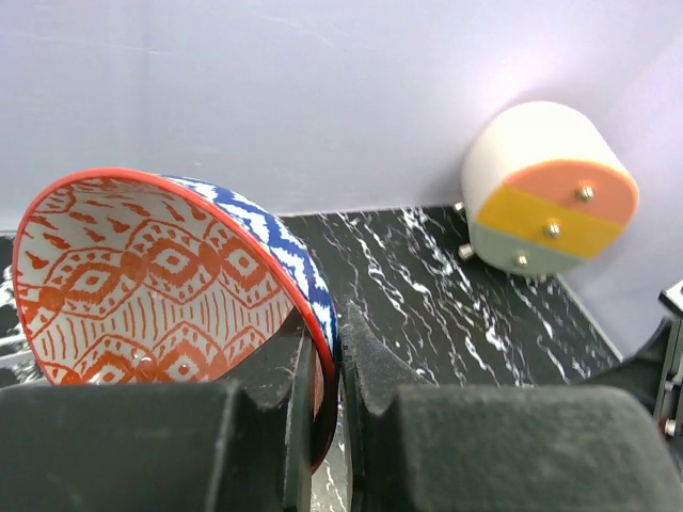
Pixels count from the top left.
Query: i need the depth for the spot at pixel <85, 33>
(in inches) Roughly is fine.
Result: 16
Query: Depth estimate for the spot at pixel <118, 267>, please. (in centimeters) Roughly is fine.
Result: 16
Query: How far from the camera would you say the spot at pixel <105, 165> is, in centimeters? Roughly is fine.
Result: 51
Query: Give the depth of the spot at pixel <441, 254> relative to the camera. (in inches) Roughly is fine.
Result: 29
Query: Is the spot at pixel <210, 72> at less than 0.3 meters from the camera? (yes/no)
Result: no
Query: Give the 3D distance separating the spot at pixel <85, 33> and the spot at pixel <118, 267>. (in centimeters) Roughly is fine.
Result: 36
